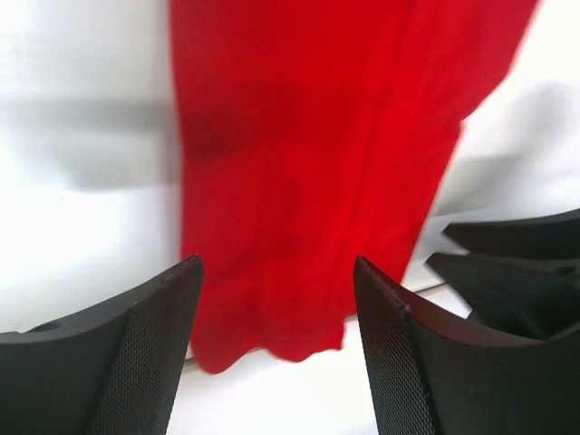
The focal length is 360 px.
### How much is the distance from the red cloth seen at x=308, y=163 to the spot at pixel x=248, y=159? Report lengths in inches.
1.4 in

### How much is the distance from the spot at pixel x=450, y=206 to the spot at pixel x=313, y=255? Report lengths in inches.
5.6 in

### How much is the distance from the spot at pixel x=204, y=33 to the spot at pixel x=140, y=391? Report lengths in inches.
5.1 in

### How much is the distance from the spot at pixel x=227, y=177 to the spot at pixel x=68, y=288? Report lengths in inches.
3.9 in

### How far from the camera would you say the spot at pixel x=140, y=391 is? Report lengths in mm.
88 mm

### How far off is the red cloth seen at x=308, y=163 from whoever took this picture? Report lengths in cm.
19.7 cm

